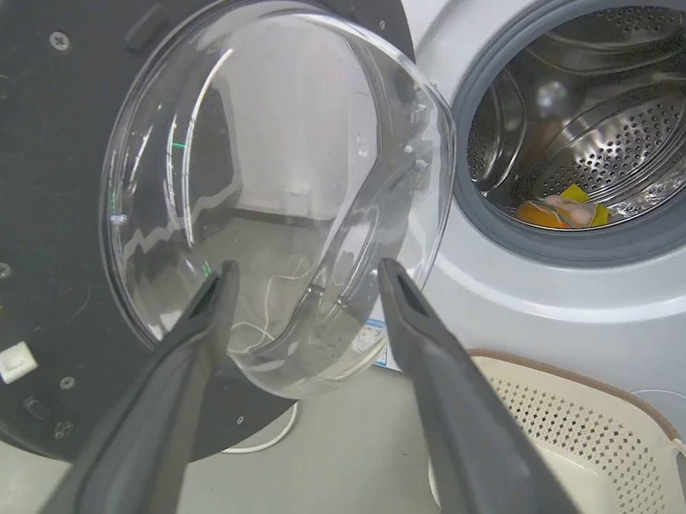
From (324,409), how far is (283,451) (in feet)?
0.348

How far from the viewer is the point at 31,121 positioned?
13.5 centimetres

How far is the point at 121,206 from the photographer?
6.90 inches

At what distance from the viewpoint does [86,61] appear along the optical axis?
14.4 centimetres

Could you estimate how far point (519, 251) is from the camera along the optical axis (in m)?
0.518

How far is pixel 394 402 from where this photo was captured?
67.8cm

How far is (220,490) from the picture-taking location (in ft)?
1.800

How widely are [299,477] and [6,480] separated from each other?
0.517 meters

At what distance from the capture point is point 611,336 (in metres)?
0.514

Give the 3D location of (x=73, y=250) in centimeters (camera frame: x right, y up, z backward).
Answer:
(-13.7, 0.3, -16.5)

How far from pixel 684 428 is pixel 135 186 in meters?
0.791

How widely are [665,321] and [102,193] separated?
639 mm

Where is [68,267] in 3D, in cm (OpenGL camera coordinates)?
(-14.0, -0.6, -16.5)

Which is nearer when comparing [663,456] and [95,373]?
[95,373]

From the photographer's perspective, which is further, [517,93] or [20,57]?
[517,93]

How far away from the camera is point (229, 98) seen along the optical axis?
0.192 meters

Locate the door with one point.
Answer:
[258, 178]

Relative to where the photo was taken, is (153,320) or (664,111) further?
(664,111)
